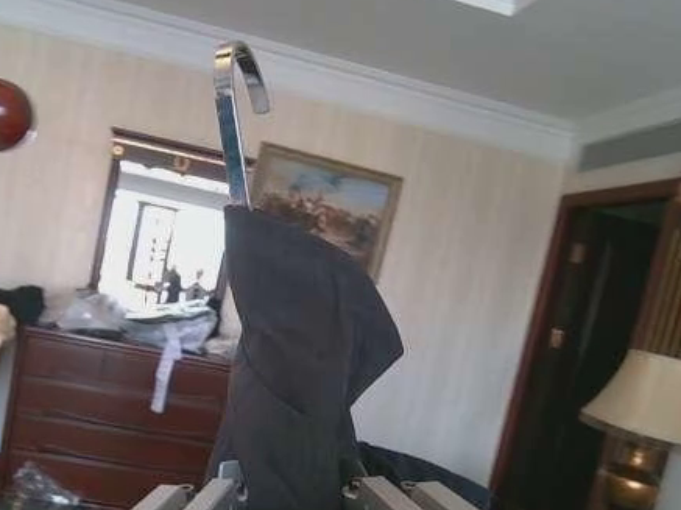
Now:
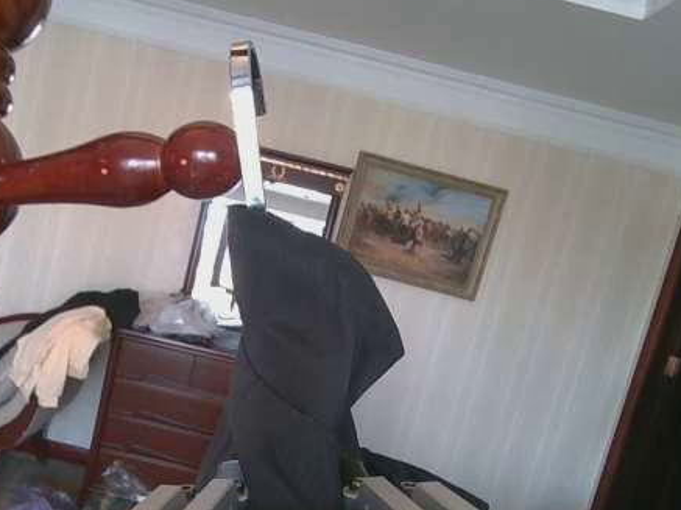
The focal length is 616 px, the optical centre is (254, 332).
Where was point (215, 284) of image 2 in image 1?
[129, 278]
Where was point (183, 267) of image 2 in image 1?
[89, 261]
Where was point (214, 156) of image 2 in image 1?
[0, 110]
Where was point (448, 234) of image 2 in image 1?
[349, 221]
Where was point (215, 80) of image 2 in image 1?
[114, 70]
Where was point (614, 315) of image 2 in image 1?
[504, 293]
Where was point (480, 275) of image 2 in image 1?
[381, 259]
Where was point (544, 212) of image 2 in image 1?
[437, 198]
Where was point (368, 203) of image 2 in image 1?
[272, 192]
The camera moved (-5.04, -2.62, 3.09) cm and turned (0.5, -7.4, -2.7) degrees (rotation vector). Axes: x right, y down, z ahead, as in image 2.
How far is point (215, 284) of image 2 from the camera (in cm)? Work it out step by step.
Match in image 1: (129, 278)
Lens distortion: small
With the camera's turn undone = (129, 278) rotated by (-0.5, 7.4, 2.7) degrees = (213, 280)
Disparity in y = 280 - 284 = -4 px, too small to triangulate
Depth ≈ 326.0 cm
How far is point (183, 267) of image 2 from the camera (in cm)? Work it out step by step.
Match in image 1: (89, 261)
Lens distortion: small
With the camera's turn undone = (89, 261) rotated by (-0.5, 7.4, 2.7) degrees = (175, 263)
Disparity in x = 175 - 183 = -8 px, too small to triangulate
Depth ≈ 330.4 cm
